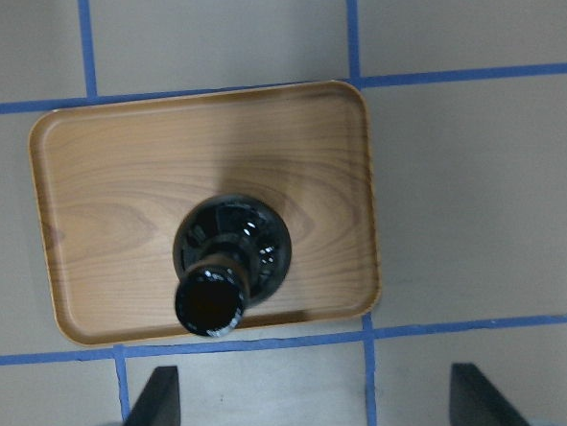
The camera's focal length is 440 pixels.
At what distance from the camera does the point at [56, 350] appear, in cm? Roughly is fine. 43 centimetres.
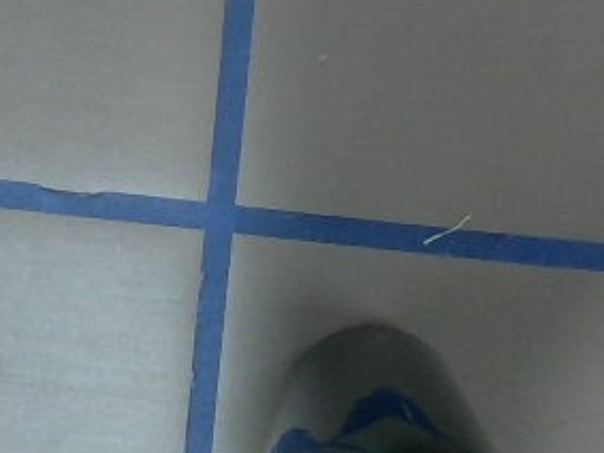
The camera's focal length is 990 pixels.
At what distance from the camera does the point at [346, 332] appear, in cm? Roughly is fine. 35 centimetres.
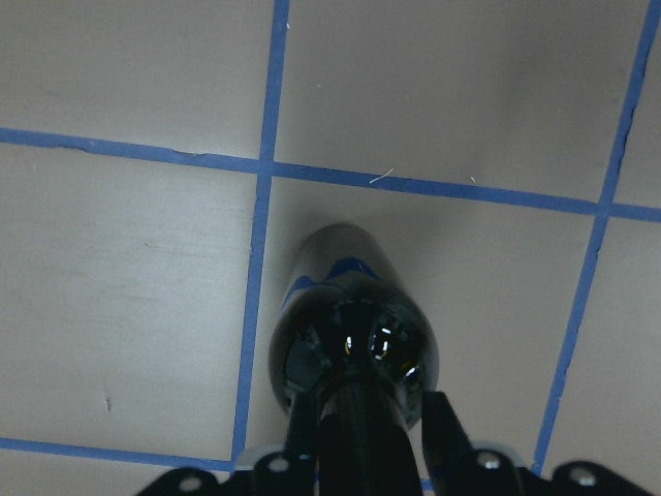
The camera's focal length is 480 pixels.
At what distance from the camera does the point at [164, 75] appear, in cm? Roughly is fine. 31 centimetres.
